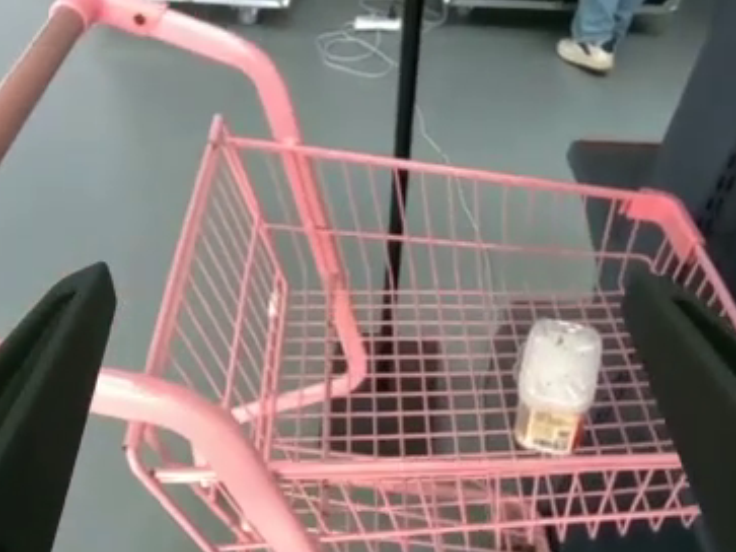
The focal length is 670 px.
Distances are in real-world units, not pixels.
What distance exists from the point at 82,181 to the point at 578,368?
1.61 m

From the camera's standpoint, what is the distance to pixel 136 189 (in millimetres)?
1802

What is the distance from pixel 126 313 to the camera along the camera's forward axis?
4.902ft

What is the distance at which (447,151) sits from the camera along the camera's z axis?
6.642 feet

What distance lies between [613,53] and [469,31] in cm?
51.0

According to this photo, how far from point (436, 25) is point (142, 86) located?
1.08m

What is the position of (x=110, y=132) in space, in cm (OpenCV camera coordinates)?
(-76.4, -42.3, 196.9)

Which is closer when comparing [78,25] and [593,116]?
[78,25]

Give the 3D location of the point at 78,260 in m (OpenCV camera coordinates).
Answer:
(-0.710, -0.037, 1.601)

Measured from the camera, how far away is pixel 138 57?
89.20 inches

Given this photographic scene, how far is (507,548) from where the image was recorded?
3.384 feet

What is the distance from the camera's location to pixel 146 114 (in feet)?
6.72

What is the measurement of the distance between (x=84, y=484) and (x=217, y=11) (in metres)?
1.93

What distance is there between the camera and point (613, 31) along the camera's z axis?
2261 mm

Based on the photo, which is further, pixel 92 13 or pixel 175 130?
pixel 175 130

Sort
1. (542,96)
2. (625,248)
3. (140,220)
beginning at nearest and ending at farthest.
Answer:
(625,248) → (140,220) → (542,96)

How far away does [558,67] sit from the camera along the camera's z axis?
2.38m

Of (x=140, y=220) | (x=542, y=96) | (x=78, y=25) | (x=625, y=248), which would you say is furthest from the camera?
(x=542, y=96)

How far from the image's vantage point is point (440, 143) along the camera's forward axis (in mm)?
2048

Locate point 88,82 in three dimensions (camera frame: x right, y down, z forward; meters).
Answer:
(-0.903, -0.624, 2.142)

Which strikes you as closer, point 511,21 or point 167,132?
point 167,132

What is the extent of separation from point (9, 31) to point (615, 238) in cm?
228.9

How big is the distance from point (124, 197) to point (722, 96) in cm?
148.9
